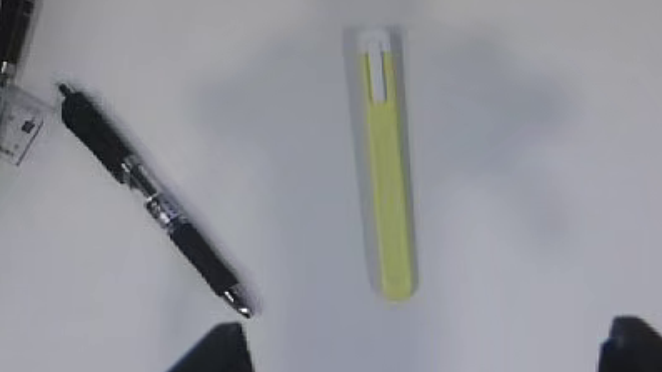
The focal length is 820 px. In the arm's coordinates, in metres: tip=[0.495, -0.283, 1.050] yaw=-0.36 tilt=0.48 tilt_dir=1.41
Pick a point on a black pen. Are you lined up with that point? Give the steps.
Black pen: at (80, 115)
Spot straight below the gripper: (466, 250)
Gap right in the image ≈ -0.186 m
Gap up in the image ≈ 0.067 m
Image right, in the arm's axes = (cos(yaw), sin(yaw)) = (cos(-0.36), sin(-0.36)) = (0.936, -0.352)
Image up, in the arm's axes = (-sin(yaw), cos(yaw)) = (0.352, 0.936)
Move = gap right × image right + gap up × image up = -0.186 × (0.936, -0.352) + 0.067 × (0.352, 0.936) = (-0.151, 0.128) m
Target = tip + move = (0.495, -0.283) + (-0.151, 0.128) = (0.344, -0.155) m
Length of the move = √((-0.151)² + 0.128²) = 0.198 m
Lined up (within 0.02 m)? 0.198 ≥ 0.02, so no
